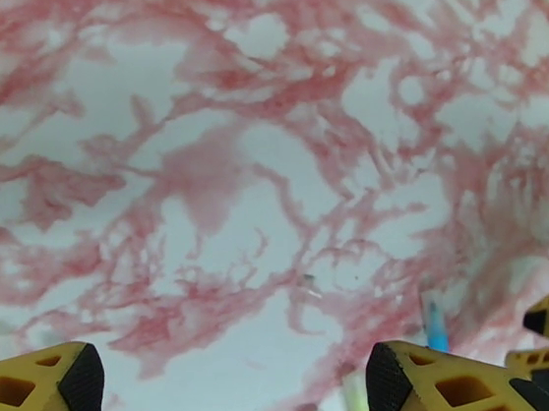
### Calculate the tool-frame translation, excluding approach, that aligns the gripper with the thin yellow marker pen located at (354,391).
77 mm to the right and 158 mm down

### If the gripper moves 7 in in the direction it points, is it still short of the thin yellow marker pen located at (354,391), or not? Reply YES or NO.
NO

